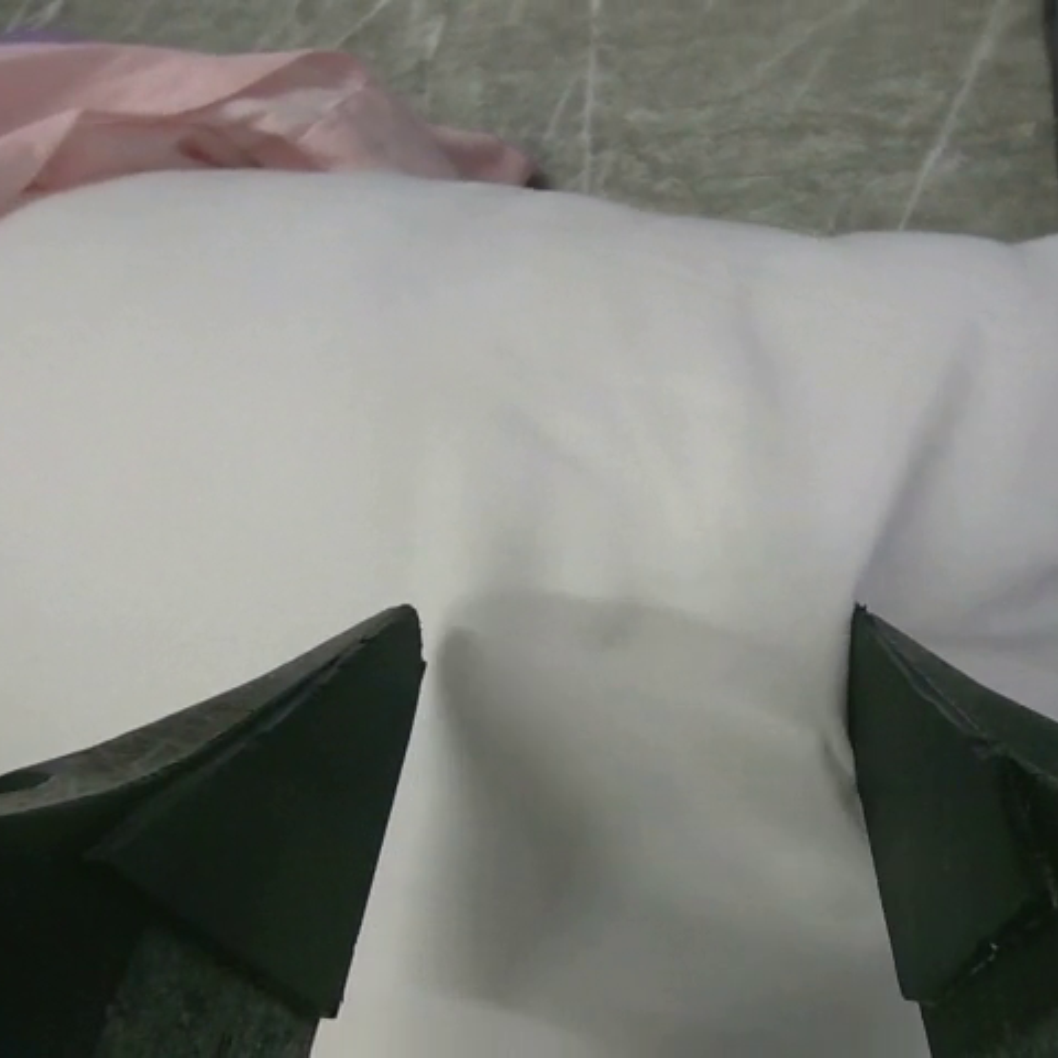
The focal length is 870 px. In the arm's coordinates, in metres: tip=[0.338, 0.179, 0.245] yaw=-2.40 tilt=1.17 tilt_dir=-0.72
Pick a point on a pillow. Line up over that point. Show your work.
Pillow: at (254, 408)
Going straight down, the gripper lands at: (633, 636)
Gap right in the picture ≈ -0.087 m
Gap up in the picture ≈ 0.051 m
Picture right, in the arm's axes = (cos(yaw), sin(yaw)) = (cos(-2.40), sin(-2.40)) = (-0.737, -0.675)
Picture up, in the arm's axes = (-sin(yaw), cos(yaw)) = (0.675, -0.737)
Move = gap right × picture right + gap up × picture up = -0.087 × (-0.737, -0.675) + 0.051 × (0.675, -0.737) = (0.099, 0.021) m
New position = tip + move = (0.338, 0.179) + (0.099, 0.021) = (0.437, 0.200) m
Distance to move = √(0.099² + 0.021²) = 0.101 m
Lined up before moving (within 0.02 m)? 0.101 ≥ 0.02, so no
